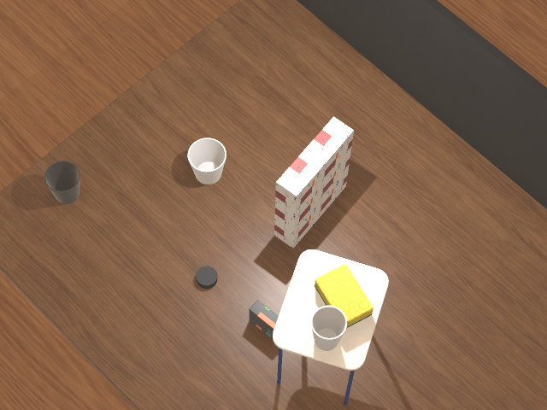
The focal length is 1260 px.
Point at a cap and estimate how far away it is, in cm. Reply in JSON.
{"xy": [206, 277], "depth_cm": 278.5}
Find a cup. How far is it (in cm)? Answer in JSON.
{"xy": [207, 160], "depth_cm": 292.5}
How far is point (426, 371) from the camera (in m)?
2.71
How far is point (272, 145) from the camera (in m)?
2.96
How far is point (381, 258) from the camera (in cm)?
283.1
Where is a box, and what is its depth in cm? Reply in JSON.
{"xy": [262, 318], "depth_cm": 269.0}
